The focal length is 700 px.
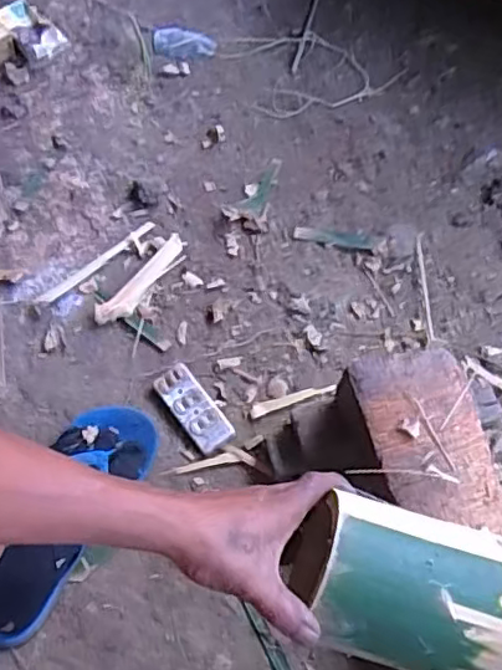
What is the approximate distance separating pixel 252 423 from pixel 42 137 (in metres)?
0.47

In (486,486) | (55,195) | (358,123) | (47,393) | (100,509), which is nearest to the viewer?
(100,509)

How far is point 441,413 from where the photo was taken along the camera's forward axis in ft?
2.10

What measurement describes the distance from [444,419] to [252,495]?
0.789 ft

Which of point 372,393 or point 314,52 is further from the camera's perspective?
point 314,52

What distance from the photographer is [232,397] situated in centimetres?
78.1

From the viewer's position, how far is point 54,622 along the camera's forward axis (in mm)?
658

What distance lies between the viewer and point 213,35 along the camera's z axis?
1.01 metres

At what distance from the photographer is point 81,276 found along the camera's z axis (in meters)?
0.83

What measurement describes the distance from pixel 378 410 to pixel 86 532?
1.065 feet

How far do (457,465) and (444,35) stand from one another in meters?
0.67

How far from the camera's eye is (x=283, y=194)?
35.95 inches

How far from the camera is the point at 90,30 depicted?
99.6cm

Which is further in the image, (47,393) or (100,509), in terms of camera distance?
(47,393)

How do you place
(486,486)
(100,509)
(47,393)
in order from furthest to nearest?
1. (47,393)
2. (486,486)
3. (100,509)

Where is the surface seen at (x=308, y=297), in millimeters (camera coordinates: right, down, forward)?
(66, -41, 832)

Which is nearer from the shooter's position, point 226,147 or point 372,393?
point 372,393

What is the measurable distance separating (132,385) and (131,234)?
19.8 cm

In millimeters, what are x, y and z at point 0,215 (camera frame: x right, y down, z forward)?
(-313, -147, 869)

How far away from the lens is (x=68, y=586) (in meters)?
0.68

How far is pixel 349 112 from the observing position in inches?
38.51

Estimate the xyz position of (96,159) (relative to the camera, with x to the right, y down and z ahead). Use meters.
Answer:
(-0.199, -0.222, 0.909)

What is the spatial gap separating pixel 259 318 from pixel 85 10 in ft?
1.72
